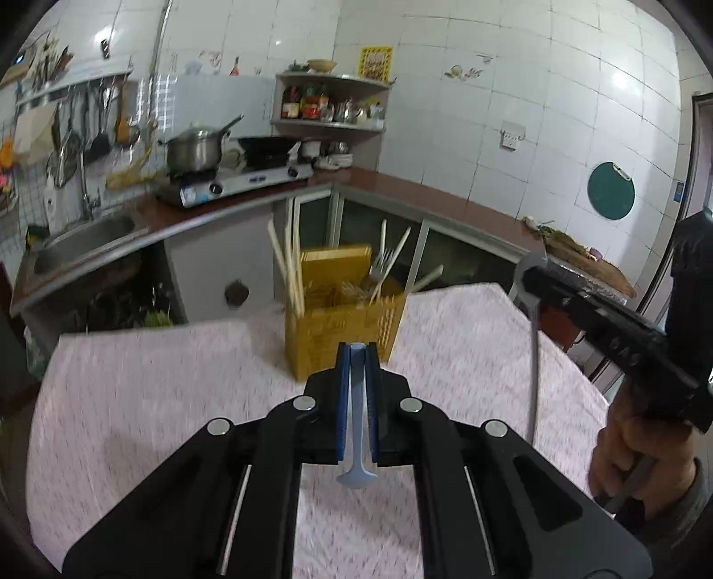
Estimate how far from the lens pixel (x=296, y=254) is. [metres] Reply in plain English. Along the camera's viewing axis, pixel (x=296, y=254) is 0.351 m out.
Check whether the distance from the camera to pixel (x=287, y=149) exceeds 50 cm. Yes.
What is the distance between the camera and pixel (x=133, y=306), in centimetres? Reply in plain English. The distance between the lens and pixel (x=133, y=306) is 102.6 cm.
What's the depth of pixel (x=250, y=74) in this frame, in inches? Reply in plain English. The distance between the lens and pixel (x=250, y=74) is 45.5 in.
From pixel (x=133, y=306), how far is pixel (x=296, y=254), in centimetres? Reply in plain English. From pixel (x=133, y=306) to pixel (x=296, y=254) it is 122.9 cm.
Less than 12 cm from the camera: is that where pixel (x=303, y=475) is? No.
